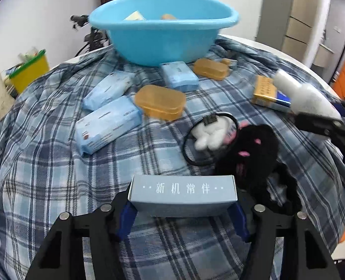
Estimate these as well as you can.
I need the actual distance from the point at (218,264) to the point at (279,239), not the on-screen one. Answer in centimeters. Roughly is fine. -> 6cm
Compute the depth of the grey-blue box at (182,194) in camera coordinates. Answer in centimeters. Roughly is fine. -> 8cm
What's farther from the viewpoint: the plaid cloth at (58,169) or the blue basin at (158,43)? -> the blue basin
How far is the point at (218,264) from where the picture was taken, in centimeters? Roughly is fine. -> 9cm
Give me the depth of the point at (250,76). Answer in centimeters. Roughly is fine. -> 24cm
